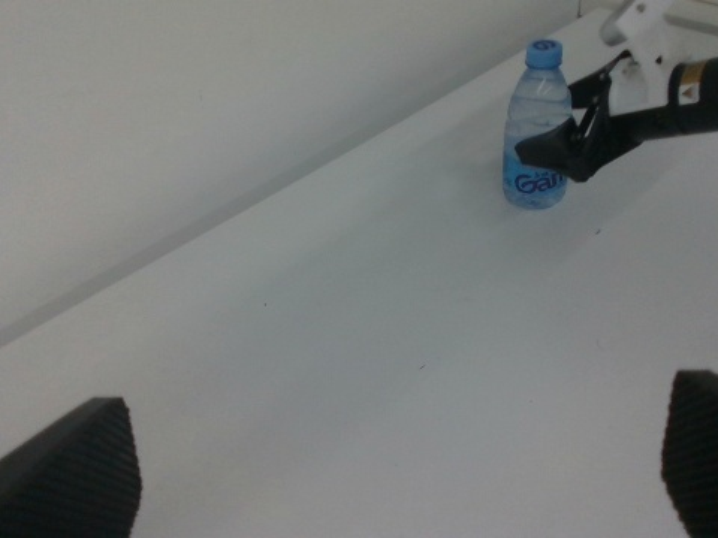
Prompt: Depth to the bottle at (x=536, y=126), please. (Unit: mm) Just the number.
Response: 610

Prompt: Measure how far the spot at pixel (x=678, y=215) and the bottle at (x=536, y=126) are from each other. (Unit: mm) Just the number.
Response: 163

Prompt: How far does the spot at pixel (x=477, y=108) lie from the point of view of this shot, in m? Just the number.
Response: 0.800

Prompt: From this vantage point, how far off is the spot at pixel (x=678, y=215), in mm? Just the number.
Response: 633

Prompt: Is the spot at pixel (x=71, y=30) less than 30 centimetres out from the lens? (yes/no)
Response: No

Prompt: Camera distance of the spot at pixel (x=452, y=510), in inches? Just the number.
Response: 18.1

